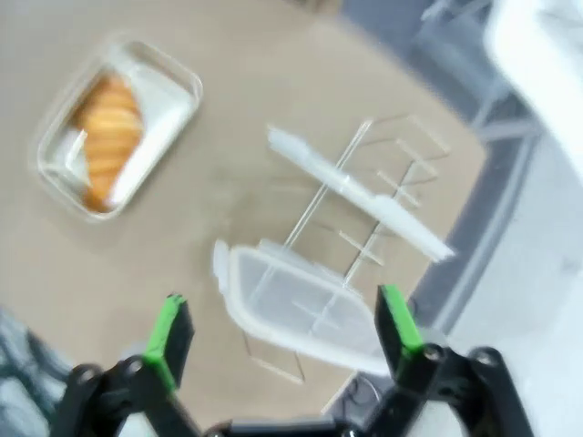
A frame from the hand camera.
Pick the nearer of the spot at pixel x=74, y=124 and the spot at pixel x=411, y=107. Answer in JSON.
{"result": "spot at pixel x=74, y=124"}

The spot at pixel x=96, y=64 and the spot at pixel x=69, y=20: distance, in centimetres? Answer in JSON.
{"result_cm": 9.5}

What's the camera's distance to the spot at pixel x=69, y=20, in centimetres? Answer in JSON.
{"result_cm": 31.0}

